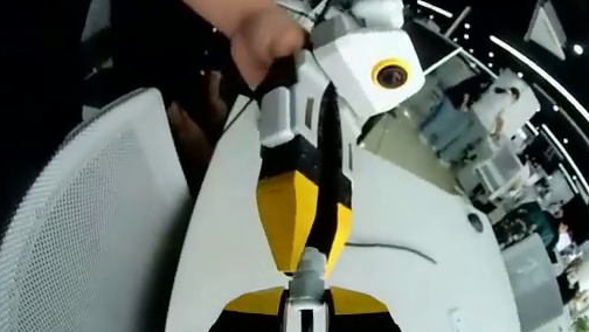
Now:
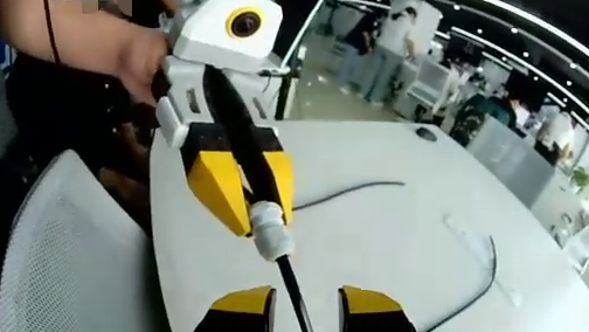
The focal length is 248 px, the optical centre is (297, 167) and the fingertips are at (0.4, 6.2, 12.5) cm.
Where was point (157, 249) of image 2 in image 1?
[194, 214]
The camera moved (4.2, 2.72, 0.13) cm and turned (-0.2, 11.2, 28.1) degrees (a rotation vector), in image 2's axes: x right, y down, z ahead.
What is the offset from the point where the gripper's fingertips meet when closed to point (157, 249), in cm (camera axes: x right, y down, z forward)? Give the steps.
Same point in image 1: (194, 214)
Lens distortion: too large to triangulate
Estimated depth ~ 29.2 cm
Right of the camera ~ -19.6 cm
Down from the camera ~ 11.4 cm
From the fingertips = (right, down, depth) - fingertips = (-19.6, 11.4, 29.2) - (0.4, 6.2, 12.5) = (-20.0, 5.2, 16.7) cm
If I closed now, would that point be between the fingertips? no
